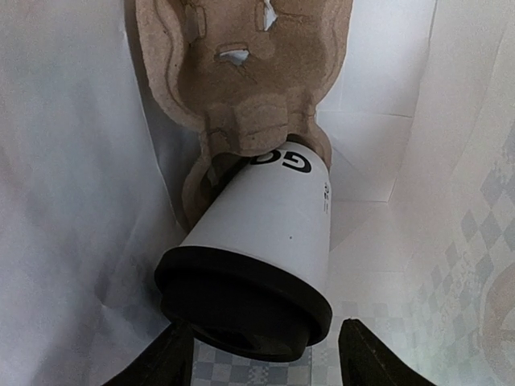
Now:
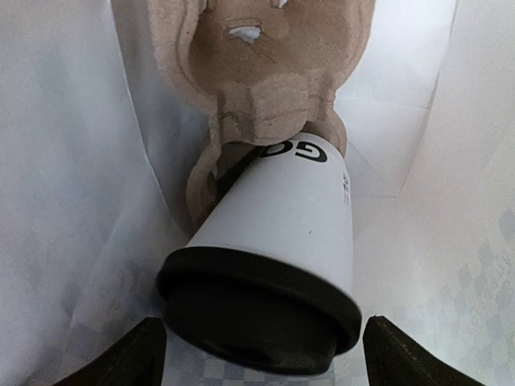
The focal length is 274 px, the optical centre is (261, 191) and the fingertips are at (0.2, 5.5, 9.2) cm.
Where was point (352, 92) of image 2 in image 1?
[336, 105]
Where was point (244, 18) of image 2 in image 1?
[232, 43]
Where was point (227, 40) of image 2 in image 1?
[217, 64]
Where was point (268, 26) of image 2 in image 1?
[255, 49]
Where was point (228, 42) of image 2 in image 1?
[218, 65]
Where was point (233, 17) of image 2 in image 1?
[222, 42]
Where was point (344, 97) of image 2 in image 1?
[329, 110]
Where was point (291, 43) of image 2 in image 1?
[276, 63]
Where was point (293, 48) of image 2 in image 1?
[277, 68]
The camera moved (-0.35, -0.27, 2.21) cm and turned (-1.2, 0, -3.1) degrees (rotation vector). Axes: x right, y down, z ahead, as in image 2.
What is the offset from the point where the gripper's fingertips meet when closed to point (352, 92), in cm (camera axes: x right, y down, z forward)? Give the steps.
Same point in image 1: (336, 105)
Lens distortion: too large to triangulate
Depth ≈ 20.3 cm
Right of the camera ≈ 7.3 cm
Down from the camera ≈ -8.0 cm
From the fingertips = (right, down, depth) − fingertips = (7.3, -8.0, 20.3) − (0.2, 5.5, 9.2) = (7.1, -13.5, 11.1) cm
Between the fingers? no
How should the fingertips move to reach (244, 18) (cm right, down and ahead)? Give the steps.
Same point in image 1: (232, 43)
Lens distortion: too large to triangulate
Depth ≈ 12.9 cm
Right of the camera ≈ -0.9 cm
Down from the camera ≈ -9.5 cm
From the fingertips = (right, down, depth) − fingertips = (-0.9, -9.5, 12.9) − (0.2, 5.5, 9.2) = (-1.1, -15.0, 3.7) cm
Between the fingers? no
